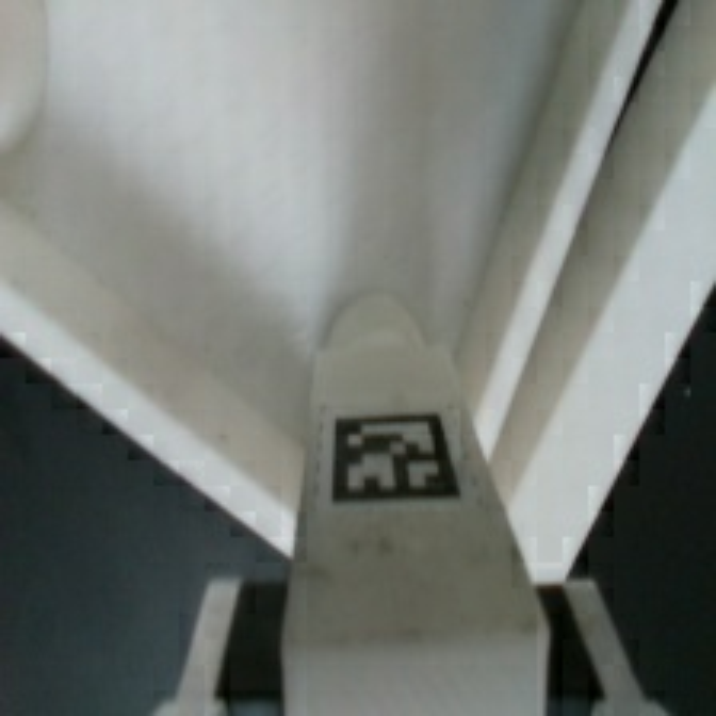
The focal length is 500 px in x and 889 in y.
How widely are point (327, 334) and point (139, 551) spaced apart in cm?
7.2

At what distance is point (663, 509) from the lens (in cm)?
16.7

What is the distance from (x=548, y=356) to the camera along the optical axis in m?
0.13

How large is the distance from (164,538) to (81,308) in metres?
0.05

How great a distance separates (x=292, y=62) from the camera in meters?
0.14

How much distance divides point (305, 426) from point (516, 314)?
0.212 ft

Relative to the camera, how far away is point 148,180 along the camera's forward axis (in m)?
0.14

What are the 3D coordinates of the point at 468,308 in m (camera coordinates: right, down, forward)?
(0.031, -0.007, 0.149)

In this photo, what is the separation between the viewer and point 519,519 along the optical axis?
0.13 meters

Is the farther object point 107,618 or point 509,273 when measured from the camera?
point 107,618

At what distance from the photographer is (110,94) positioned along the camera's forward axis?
13.3 centimetres

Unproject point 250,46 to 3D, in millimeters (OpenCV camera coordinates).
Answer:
(-30, -45, 134)

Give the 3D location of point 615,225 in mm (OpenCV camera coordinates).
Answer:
(64, -18, 129)

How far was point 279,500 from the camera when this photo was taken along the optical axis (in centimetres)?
12.7

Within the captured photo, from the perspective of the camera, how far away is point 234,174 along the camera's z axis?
0.455ft

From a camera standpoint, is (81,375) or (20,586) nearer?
(81,375)

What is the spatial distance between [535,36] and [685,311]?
0.181 ft

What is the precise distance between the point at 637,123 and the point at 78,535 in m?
0.17

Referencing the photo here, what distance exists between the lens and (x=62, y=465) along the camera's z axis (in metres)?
0.15

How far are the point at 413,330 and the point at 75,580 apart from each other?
11.4cm
